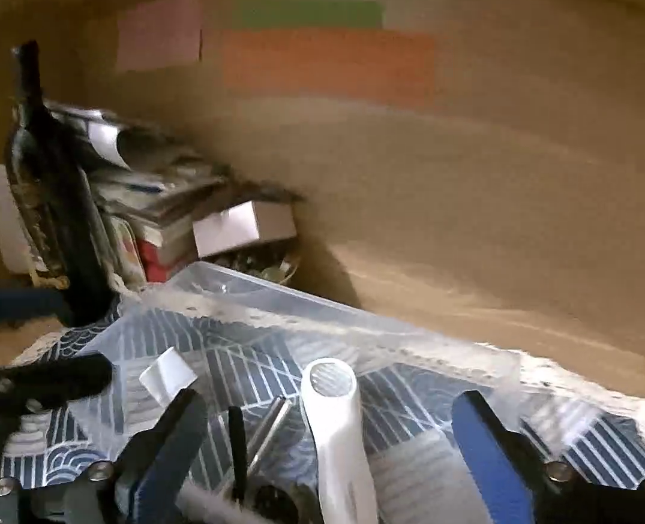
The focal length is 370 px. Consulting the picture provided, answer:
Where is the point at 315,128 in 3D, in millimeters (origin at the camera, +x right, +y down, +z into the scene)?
(-7, -118, 313)

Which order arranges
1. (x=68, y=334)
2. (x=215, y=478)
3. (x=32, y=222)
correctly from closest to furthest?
1. (x=215, y=478)
2. (x=32, y=222)
3. (x=68, y=334)

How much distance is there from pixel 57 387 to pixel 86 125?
257 millimetres

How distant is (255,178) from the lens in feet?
1.19

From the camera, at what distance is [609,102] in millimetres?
194

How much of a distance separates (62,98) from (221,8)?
0.893 feet

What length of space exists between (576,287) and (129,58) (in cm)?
53.1

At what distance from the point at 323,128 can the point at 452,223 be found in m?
0.14

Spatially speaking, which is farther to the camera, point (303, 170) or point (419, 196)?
point (303, 170)

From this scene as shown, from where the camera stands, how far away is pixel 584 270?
25.9cm

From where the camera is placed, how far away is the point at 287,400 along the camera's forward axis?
0.816ft

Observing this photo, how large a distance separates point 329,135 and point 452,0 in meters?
0.16

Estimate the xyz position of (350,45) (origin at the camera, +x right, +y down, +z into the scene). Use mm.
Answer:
(22, -177, 264)

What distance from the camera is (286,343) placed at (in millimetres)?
301

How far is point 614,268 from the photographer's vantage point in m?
0.24

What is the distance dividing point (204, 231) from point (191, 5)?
0.786 feet

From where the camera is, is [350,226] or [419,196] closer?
[419,196]

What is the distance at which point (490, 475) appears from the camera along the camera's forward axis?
7.8cm

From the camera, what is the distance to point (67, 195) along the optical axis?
0.27 m

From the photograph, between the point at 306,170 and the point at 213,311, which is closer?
the point at 213,311

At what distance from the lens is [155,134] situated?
330 mm

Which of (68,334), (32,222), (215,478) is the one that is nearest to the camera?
(215,478)

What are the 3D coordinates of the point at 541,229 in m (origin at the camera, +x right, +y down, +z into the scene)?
(0.178, -0.031, 0.265)
